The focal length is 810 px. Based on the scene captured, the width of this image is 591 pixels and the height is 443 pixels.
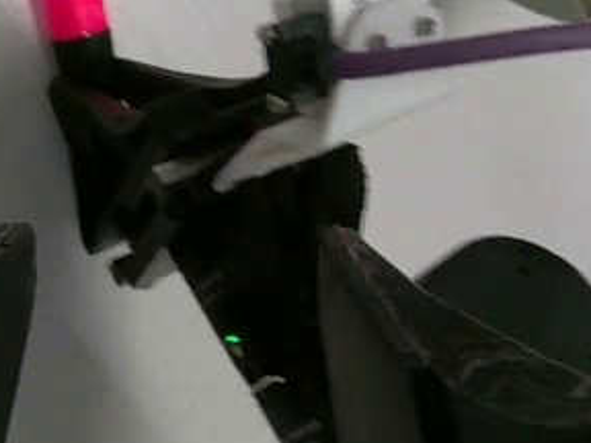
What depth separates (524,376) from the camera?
3.29 inches

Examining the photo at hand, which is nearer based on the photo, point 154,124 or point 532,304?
point 532,304

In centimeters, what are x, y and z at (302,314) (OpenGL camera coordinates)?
(0.2, -2.9, -26.2)

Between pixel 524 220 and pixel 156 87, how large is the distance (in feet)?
1.225

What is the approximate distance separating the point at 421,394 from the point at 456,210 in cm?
49.1

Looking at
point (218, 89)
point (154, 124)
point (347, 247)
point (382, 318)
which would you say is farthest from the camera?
point (218, 89)

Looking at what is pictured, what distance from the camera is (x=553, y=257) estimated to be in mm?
219

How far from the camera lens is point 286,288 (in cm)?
26.3

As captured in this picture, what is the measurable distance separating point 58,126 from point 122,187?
9.0cm

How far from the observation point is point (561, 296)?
21.4 cm

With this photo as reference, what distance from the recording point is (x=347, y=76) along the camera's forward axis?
0.686 feet

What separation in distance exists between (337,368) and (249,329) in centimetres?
14.0

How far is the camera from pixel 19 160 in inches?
13.37

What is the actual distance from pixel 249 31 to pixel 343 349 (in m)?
0.314

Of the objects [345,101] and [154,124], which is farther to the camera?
[154,124]

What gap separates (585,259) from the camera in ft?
2.276

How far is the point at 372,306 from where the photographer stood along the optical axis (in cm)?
10.4

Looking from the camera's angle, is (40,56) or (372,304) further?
(40,56)

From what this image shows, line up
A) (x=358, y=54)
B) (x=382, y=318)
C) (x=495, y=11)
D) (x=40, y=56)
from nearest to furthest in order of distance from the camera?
(x=382, y=318) → (x=358, y=54) → (x=40, y=56) → (x=495, y=11)

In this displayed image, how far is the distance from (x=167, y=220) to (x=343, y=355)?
0.141 meters

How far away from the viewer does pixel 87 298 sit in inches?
14.83

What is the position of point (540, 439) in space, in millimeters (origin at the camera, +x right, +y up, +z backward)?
(15, -14, -54)

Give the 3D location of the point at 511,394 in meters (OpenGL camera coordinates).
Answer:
(0.019, -0.015, -0.076)
